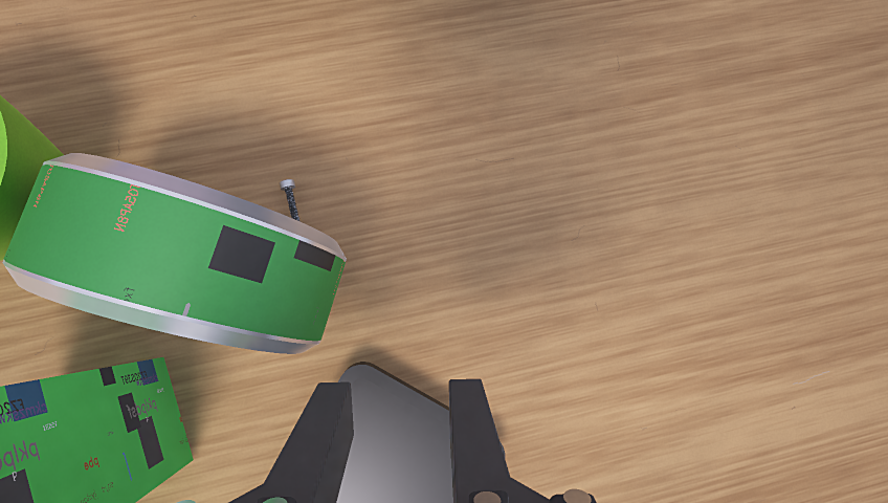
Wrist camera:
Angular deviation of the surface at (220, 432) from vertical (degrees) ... 90
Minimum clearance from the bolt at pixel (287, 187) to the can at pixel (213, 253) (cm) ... 0.6
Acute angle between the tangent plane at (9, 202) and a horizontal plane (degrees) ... 83
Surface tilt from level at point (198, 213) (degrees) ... 18
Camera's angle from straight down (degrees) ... 9
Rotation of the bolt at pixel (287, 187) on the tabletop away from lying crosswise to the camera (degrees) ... 75
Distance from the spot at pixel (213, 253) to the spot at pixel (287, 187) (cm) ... 8.4
